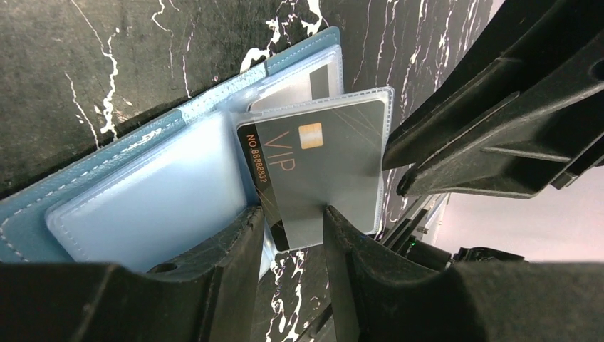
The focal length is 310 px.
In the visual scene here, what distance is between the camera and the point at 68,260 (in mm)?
87

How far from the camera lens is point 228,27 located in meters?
0.11

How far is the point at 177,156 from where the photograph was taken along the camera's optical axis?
105 mm

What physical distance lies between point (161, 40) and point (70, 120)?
3.5 cm

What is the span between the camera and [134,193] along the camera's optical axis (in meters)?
0.10

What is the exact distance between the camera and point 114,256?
96 millimetres

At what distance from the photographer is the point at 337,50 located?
16.8 centimetres

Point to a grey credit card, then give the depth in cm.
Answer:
(320, 171), 13.5 cm

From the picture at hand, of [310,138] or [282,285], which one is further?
[282,285]

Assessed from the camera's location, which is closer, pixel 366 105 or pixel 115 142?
pixel 115 142

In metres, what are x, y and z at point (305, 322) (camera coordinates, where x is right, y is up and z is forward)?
(0.008, -0.120, 0.249)

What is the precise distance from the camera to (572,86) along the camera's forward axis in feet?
0.37

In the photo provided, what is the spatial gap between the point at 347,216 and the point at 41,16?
0.426 ft

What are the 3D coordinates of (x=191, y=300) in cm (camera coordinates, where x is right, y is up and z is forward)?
(-1.7, -2.1, 5.0)

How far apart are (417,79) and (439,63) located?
0.07 meters

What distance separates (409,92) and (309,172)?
0.642ft

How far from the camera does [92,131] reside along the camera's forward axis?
8.5 cm
